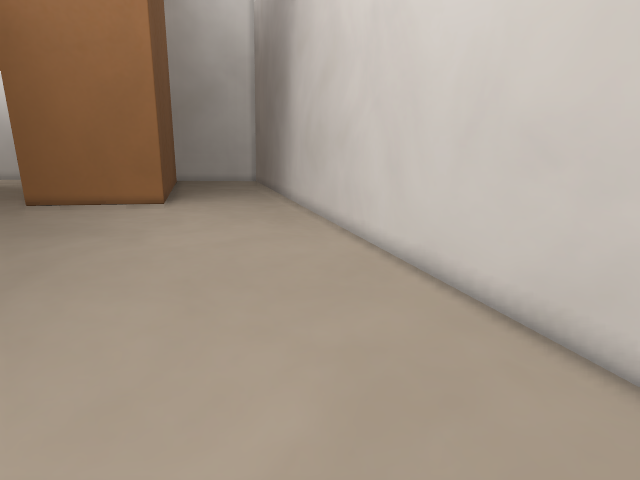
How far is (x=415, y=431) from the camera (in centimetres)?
24.5

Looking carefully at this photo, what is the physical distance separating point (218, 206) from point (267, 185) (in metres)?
0.71

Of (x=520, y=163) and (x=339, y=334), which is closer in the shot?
(x=339, y=334)

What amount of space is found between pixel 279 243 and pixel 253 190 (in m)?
1.02

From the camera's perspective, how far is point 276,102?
1557 millimetres

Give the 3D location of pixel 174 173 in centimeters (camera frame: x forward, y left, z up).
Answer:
(181.7, 79.0, 36.1)

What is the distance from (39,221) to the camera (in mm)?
857

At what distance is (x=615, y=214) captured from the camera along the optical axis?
31.3 cm

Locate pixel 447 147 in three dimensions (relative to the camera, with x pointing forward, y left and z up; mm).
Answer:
(517, -197, 143)

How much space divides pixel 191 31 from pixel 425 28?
5.936 feet

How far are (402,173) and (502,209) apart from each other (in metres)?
0.23

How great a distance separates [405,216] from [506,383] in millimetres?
373

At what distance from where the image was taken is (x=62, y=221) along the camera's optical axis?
2.842 ft

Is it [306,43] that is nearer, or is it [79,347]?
[79,347]

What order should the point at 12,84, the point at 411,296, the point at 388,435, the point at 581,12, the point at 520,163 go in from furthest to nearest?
the point at 12,84 → the point at 411,296 → the point at 520,163 → the point at 581,12 → the point at 388,435

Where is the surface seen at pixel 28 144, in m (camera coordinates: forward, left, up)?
(1.020, 0.888, 0.291)

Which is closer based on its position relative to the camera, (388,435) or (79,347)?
(388,435)

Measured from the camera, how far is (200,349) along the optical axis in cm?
33.6

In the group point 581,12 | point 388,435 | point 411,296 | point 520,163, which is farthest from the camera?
point 411,296

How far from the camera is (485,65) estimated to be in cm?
44.2

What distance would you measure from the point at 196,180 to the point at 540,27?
200.0cm

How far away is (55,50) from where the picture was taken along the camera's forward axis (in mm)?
987

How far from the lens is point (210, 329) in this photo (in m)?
0.37
